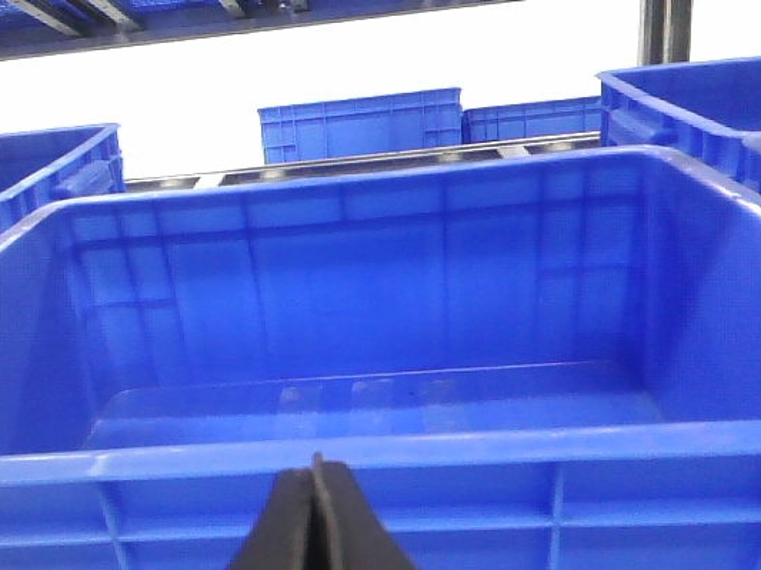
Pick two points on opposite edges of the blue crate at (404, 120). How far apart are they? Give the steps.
Real size ≈ 39.5 cm
Edges: (262, 136), (460, 115)
Size in the image = √((460 - 262)² + (136 - 115)²) = 199 px
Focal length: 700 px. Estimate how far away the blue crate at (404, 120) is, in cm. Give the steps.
Depth = focal length · real size / size in the image = 700 · 39.5 / 199 = 138.9 cm
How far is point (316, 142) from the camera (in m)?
1.418
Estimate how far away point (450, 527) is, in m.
0.208
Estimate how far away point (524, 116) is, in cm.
162.9
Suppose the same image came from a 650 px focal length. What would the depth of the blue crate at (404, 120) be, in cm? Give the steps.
Depth = focal length · real size / size in the image = 650 · 39.5 / 199 = 129.0 cm
